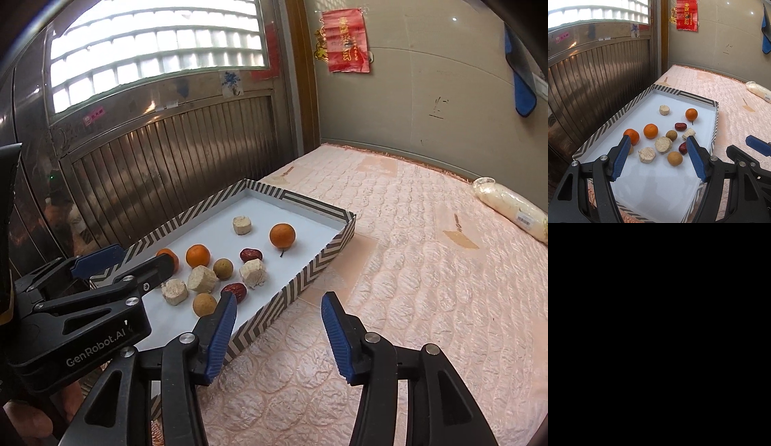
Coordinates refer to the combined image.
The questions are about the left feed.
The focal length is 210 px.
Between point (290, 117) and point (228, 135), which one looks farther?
point (290, 117)

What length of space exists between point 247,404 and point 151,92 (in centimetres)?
52.2

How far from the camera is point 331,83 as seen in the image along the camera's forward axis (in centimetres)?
61.3

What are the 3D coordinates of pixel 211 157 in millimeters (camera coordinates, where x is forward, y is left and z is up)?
(496, 165, 222)

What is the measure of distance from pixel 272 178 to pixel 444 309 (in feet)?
1.35

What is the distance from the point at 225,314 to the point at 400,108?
0.81m

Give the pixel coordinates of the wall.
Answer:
(428, 86)

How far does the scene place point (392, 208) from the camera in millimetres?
323

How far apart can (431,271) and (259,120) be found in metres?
0.61

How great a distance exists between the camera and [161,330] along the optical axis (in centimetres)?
19.7

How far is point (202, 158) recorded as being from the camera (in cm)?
47.5

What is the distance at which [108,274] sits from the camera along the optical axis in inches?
9.57

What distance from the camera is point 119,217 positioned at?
13.78 inches

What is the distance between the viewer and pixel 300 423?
12.0cm

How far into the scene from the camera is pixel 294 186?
0.42 metres

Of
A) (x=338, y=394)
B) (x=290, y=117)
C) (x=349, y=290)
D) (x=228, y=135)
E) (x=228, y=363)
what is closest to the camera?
(x=338, y=394)

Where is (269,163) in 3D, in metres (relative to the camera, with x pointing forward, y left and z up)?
(0.688, 0.019, 0.273)
